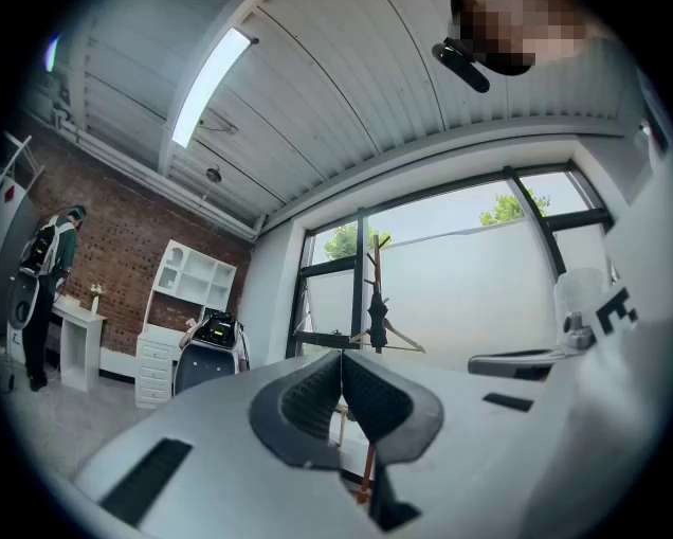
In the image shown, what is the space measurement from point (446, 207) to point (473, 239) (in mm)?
452

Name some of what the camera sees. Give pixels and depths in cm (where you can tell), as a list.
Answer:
- folded umbrella [376,315]: 70.0 cm
- coat stand [376,257]: 86.1 cm
- hanger [400,340]

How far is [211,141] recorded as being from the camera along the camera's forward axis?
1228 mm

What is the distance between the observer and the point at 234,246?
2.40 meters

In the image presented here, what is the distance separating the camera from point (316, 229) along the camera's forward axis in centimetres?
227.0

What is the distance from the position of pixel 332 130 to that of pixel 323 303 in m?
1.87

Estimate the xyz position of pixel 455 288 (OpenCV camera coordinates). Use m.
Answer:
(0.936, 0.152, 1.079)

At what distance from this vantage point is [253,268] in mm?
2447

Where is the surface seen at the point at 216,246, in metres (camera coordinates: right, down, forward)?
(-1.880, -0.361, 2.151)

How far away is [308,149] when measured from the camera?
144.5 centimetres

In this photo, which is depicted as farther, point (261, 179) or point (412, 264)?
point (261, 179)

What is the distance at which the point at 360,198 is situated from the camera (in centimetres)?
168.6

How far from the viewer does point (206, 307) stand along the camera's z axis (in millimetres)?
1773

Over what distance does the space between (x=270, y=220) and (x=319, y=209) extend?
98.6cm

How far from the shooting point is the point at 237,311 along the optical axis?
229.7 centimetres

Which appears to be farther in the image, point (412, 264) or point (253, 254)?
point (253, 254)

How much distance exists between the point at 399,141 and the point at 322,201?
1.10 metres
